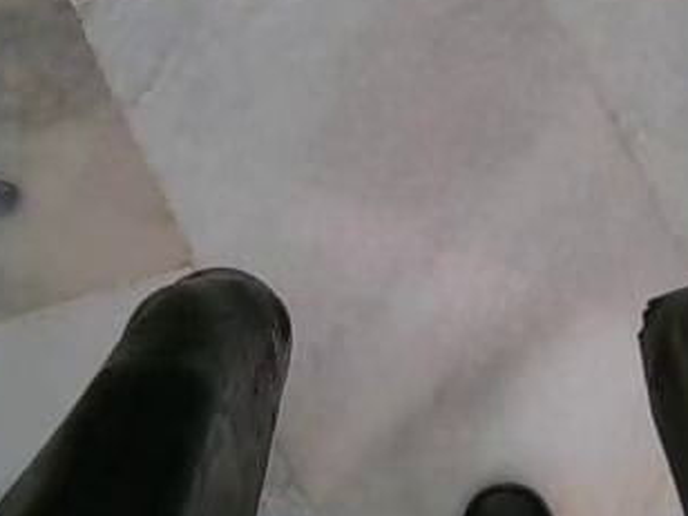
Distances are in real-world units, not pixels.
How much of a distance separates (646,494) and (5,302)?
49.2 centimetres

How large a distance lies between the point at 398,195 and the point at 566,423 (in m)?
0.204

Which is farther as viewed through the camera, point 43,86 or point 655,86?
point 43,86

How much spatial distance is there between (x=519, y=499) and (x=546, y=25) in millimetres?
345

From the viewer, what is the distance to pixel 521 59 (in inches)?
26.05

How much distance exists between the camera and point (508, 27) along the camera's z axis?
66.6cm

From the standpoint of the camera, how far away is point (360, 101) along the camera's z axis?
67.9cm

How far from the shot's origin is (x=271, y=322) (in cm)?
10.5

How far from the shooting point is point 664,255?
2.061 feet

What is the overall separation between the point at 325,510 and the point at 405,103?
302mm

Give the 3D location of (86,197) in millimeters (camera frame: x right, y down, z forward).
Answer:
(-194, -46, 706)

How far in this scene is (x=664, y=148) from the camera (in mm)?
637

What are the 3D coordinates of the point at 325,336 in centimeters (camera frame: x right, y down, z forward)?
(-1.3, 5.7, 66.3)

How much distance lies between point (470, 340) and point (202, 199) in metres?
0.227

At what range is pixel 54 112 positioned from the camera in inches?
28.29

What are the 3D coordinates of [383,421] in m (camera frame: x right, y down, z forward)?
(0.029, 0.117, 0.647)

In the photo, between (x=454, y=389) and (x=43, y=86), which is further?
(x=43, y=86)

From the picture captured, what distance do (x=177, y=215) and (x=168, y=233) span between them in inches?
0.59

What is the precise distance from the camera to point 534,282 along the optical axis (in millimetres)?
641

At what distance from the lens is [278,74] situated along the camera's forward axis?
692 mm
